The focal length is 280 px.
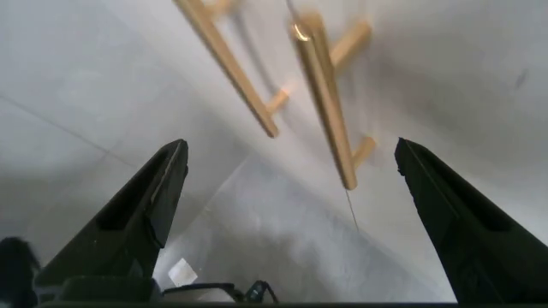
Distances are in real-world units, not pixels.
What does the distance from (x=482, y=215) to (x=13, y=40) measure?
552mm

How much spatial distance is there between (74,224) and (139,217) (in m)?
0.69

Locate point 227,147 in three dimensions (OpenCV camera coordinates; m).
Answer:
(-0.126, -0.012, 0.780)

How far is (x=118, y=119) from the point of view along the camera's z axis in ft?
1.76

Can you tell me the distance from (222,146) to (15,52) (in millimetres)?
453

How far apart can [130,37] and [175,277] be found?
2.314 feet

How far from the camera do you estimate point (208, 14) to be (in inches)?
5.77

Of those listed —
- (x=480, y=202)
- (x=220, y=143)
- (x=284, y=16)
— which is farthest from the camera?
(x=220, y=143)

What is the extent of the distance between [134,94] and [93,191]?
0.24 m

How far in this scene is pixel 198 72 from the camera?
0.41 metres

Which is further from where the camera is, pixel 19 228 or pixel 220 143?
pixel 220 143

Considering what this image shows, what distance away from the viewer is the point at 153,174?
0.10 m

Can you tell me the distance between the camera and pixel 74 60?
44.3 centimetres

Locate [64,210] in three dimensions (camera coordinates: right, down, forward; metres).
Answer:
(-0.438, 0.123, 0.586)

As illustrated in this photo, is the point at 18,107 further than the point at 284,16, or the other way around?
the point at 18,107

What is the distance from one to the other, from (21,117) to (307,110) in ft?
1.58

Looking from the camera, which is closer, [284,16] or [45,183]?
[284,16]

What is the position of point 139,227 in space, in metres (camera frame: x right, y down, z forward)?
(-0.040, 0.022, 0.083)

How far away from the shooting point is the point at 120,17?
1.449 feet

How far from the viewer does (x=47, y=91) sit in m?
0.45

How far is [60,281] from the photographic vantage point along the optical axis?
0.06 meters

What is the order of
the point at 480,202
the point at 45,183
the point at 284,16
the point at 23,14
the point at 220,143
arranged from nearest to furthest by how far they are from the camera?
the point at 480,202 < the point at 284,16 < the point at 23,14 < the point at 45,183 < the point at 220,143

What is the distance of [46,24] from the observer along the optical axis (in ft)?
1.31
